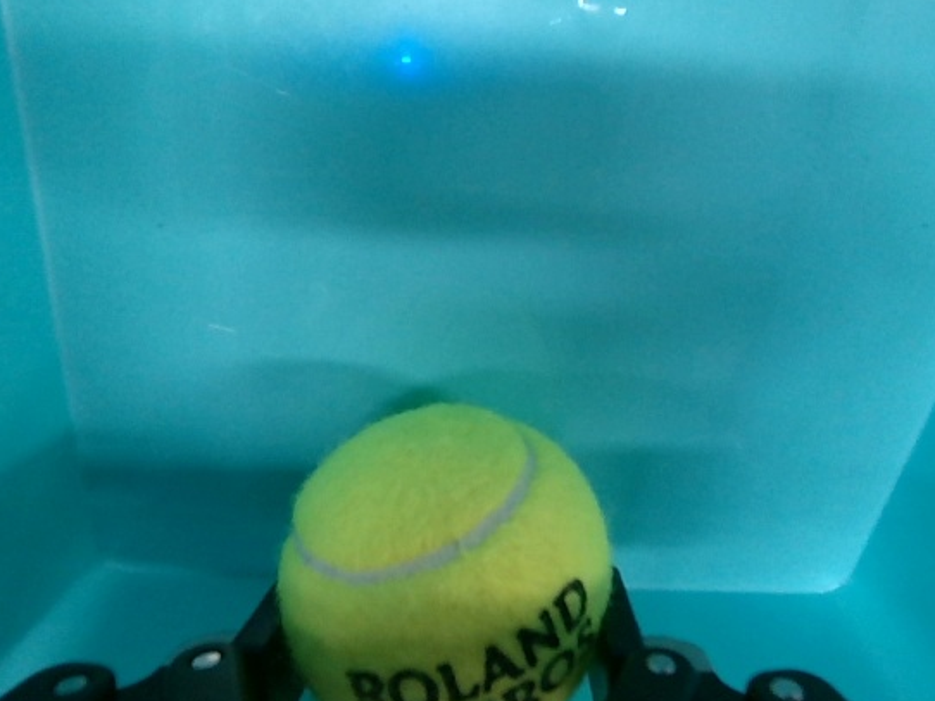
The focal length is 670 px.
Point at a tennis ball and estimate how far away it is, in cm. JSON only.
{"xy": [445, 568], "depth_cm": 11.2}
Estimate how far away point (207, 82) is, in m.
0.131
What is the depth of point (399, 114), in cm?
13.7
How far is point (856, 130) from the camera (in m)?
0.147
